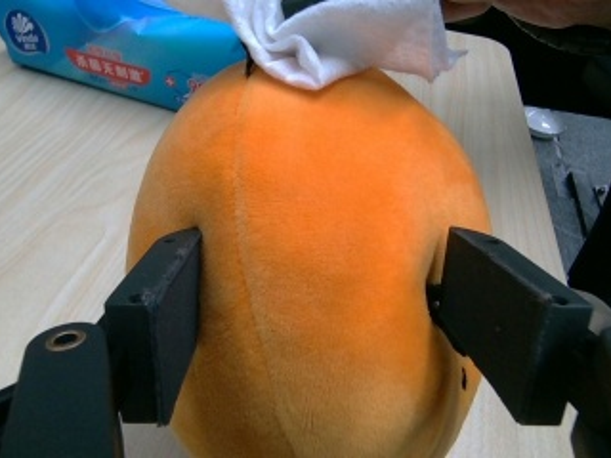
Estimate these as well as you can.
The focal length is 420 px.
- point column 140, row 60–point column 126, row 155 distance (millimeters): 59
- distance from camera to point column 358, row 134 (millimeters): 92
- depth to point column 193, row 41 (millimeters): 230
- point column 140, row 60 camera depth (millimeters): 245
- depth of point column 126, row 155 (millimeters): 240
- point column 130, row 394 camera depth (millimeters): 64
